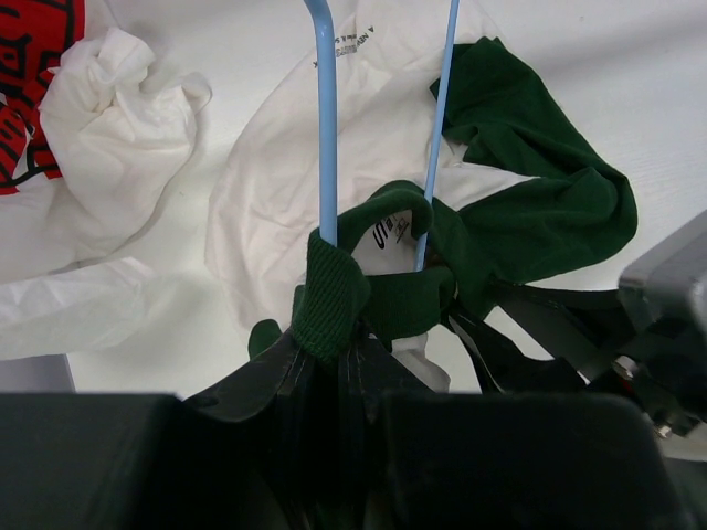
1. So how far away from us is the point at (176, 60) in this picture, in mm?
453 millimeters
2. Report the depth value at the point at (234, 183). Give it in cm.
45.4 centimeters
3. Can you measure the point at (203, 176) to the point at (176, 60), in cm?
12.6 centimeters
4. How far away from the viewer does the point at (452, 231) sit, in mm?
214 millimeters
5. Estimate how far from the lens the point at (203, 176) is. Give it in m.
0.457 meters
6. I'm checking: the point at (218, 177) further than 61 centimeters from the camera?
no
